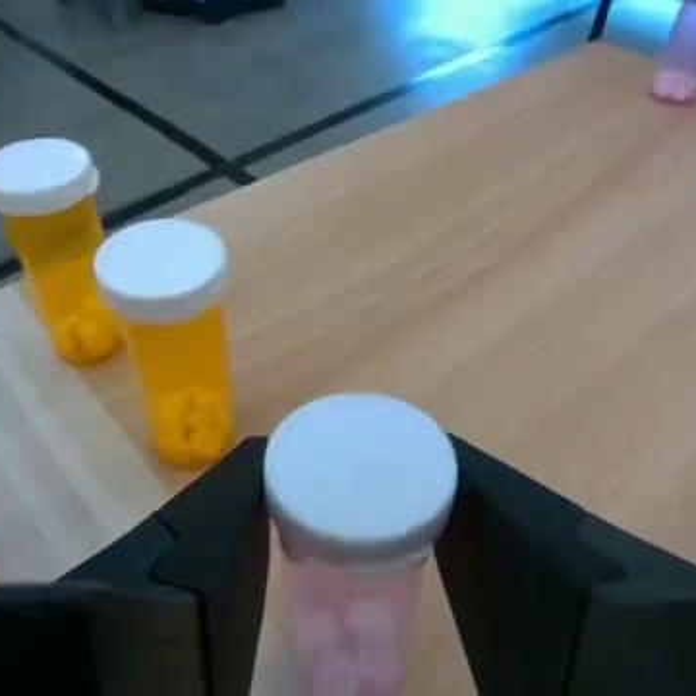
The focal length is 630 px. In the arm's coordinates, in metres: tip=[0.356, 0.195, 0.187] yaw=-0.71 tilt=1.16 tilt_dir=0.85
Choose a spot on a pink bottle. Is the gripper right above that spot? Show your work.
Pink bottle: pixel (360, 522)
Spot straight below the gripper: (346, 463)
Error right in the image ~ -0.001 m
Error up in the image ~ -0.021 m
Image right, in the arm's axes = (cos(yaw), sin(yaw)) = (cos(-0.71), sin(-0.71)) = (0.758, -0.652)
Image up, in the arm's axes = (-sin(yaw), cos(yaw)) = (0.652, 0.758)
Move = error right * image right + error up * image up = -0.001 * (0.758, -0.652) + (-0.021) * (0.652, 0.758) = (-0.014, -0.015) m
Target = tip + move = (0.356, 0.195) + (-0.014, -0.015) = (0.342, 0.180) m
Length of the move = sqrt((-0.014)**2 + (-0.015)**2) = 0.021 m
Lined up (within 0.02 m)? 0.021 >= 0.02, so no
